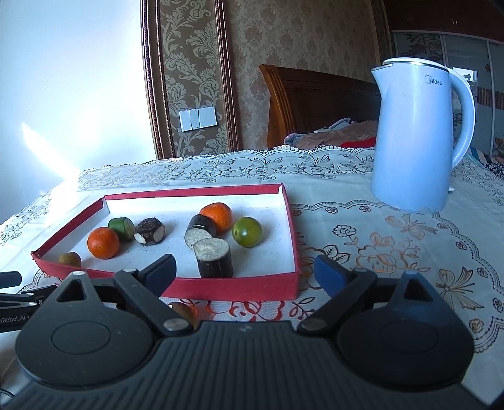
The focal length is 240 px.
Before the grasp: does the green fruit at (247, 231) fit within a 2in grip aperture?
Yes

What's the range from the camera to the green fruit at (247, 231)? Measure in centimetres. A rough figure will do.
Looks like 26cm.

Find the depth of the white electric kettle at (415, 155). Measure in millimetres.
That's 279mm.

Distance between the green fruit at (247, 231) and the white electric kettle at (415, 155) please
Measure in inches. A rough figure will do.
I'd say 11in.

